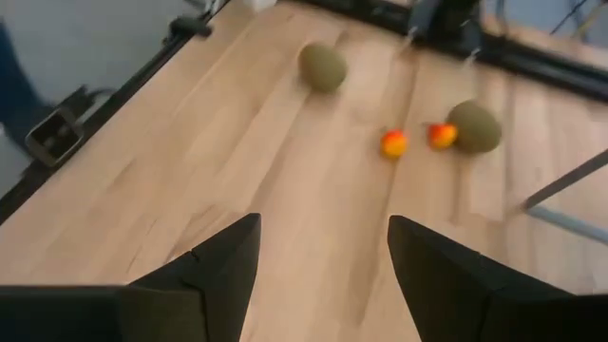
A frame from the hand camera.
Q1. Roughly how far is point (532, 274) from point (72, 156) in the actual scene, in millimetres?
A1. ~502mm

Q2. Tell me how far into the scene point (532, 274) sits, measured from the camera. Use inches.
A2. That's 12.8in.

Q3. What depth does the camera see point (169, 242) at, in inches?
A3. I'd estimate 11.4in.

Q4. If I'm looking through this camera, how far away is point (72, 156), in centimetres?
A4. It's roughly 32.5cm from the lens.

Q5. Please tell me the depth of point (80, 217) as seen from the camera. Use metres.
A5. It's about 0.291m away.

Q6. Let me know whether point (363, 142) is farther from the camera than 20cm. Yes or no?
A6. yes

